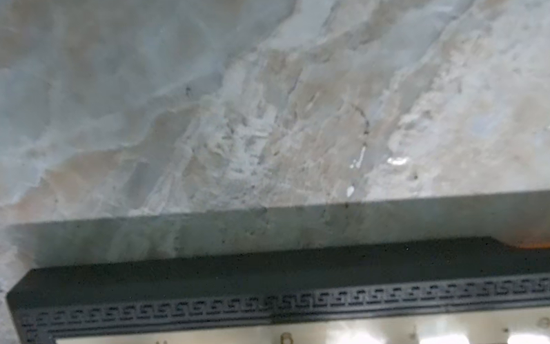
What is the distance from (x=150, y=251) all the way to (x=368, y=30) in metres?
0.074

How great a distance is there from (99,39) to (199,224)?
46 mm

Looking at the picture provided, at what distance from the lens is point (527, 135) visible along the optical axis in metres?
0.109

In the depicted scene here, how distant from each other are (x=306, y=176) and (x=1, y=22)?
0.075 metres

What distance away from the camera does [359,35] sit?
0.106 meters

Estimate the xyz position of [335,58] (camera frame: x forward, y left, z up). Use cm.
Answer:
(10.7, -1.4, 2.3)

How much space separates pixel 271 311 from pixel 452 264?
4.4cm

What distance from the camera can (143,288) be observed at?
0.363ft

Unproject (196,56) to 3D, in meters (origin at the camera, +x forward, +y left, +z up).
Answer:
(0.109, 0.017, 0.024)

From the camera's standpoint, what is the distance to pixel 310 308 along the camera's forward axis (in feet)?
0.353

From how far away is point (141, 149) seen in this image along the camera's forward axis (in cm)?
11.6

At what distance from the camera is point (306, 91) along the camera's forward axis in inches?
4.32

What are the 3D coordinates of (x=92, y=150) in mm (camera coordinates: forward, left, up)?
(117, 44, 4)

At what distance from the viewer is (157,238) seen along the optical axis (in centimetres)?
12.2

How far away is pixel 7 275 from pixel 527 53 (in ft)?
0.460

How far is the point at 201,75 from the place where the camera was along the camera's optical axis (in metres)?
0.110

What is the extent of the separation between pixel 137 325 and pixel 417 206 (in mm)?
74

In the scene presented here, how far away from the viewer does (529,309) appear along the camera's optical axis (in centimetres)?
10.5
